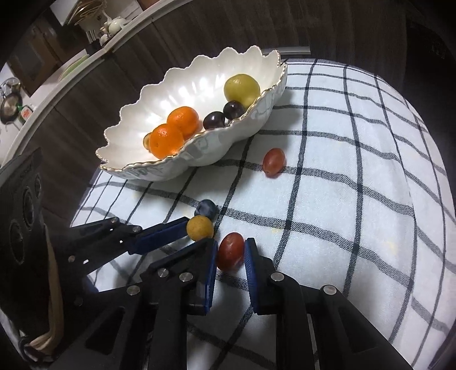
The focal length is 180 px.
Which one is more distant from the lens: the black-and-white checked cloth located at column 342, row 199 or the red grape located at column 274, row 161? the red grape
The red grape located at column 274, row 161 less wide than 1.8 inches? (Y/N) Y
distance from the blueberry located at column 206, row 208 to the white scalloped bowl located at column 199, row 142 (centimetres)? 5.8 centimetres
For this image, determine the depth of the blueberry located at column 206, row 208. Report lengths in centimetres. 15.1 centimetres
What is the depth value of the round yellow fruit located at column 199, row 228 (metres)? 0.132 metres
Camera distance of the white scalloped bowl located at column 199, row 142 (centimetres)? 11.8 centimetres
